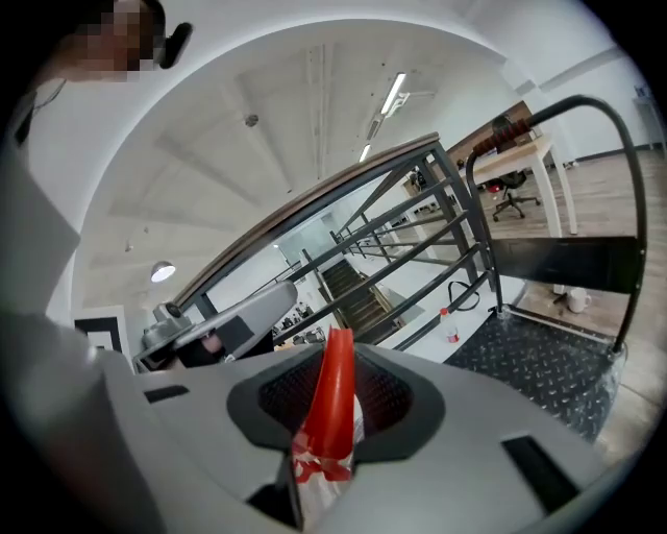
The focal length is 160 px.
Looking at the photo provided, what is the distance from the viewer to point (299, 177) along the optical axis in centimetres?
514.1

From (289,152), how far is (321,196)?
4.360m

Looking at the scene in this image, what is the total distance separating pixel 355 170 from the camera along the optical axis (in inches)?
21.01

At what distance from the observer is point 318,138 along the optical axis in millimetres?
3441

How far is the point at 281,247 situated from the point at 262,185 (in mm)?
2704

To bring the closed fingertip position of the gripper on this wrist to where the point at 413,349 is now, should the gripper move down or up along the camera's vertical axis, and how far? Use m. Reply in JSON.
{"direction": "down", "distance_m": 0.395}

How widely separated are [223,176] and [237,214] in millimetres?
1950

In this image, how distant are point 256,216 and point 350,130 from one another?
454.9 cm

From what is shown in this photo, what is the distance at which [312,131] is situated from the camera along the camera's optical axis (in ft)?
10.581

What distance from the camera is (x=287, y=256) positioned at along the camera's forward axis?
6401mm

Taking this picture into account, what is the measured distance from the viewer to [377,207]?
600.5 cm

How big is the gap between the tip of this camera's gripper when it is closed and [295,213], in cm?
51.4

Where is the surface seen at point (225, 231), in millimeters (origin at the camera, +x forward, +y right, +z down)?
(5128, -4193, -1361)

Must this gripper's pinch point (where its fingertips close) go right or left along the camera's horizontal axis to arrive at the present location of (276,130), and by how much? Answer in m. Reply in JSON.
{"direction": "left", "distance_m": 1.301}

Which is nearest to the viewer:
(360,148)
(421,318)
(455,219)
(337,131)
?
(455,219)

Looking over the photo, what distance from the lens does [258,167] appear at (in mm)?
3504

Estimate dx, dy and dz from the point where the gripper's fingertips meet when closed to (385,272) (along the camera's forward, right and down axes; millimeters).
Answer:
(496, 200, -30)

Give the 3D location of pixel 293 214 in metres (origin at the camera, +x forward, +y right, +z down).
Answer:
(0.534, -0.154, -0.189)

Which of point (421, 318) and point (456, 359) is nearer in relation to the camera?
point (456, 359)

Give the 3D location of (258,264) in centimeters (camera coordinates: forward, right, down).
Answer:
(622.1, -327.4, -10.6)

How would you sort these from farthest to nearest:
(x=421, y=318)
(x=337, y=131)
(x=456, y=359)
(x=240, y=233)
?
(x=240, y=233) → (x=337, y=131) → (x=421, y=318) → (x=456, y=359)

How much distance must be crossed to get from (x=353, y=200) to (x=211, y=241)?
237.52 inches

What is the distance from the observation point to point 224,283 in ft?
19.612

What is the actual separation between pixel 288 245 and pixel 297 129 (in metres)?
4.316

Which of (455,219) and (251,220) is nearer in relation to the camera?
(455,219)

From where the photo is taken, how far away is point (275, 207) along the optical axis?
19.588ft
